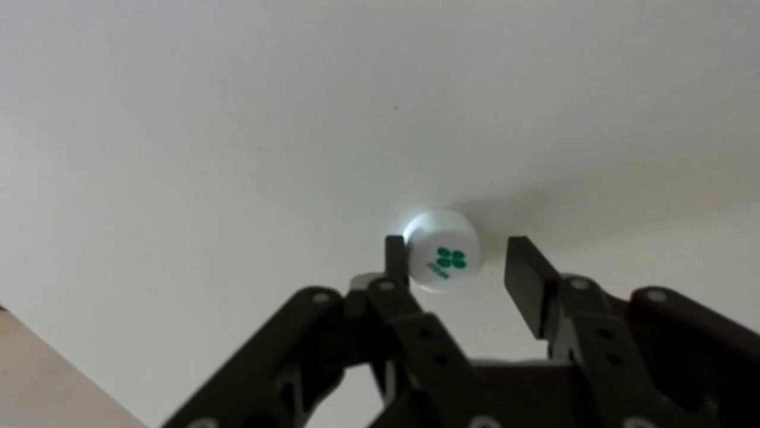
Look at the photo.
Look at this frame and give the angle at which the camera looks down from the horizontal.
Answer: 64°.
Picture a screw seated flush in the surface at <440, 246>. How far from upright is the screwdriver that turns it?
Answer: 1°.
